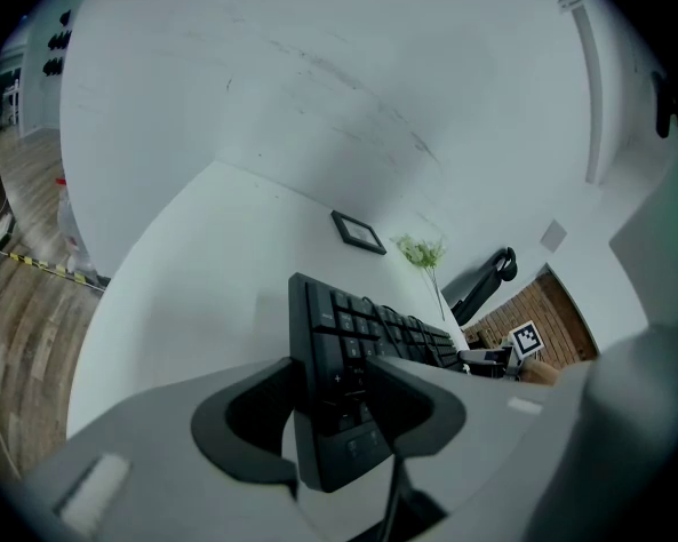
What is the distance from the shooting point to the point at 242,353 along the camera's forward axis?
0.14 meters

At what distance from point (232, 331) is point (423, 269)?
67.6 centimetres

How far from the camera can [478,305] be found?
3.252 ft

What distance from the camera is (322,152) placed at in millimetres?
360

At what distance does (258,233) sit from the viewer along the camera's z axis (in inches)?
10.00

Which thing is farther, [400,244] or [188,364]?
[400,244]

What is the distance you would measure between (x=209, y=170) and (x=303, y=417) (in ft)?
1.40

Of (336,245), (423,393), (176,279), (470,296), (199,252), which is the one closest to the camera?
(423,393)

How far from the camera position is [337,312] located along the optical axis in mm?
122

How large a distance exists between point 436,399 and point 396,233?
60.0 centimetres

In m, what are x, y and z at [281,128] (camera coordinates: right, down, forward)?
(-0.119, -0.306, 0.299)

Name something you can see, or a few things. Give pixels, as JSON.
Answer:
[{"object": "keyboard", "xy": [357, 340]}]

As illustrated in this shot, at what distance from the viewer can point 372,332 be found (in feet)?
0.44

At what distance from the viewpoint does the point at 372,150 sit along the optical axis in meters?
0.38

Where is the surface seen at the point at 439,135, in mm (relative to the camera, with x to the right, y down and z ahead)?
(270, -361, 359)

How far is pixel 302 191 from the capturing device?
42.2 centimetres

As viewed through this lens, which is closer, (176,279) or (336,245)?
(176,279)

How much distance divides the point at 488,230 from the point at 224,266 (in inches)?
40.62
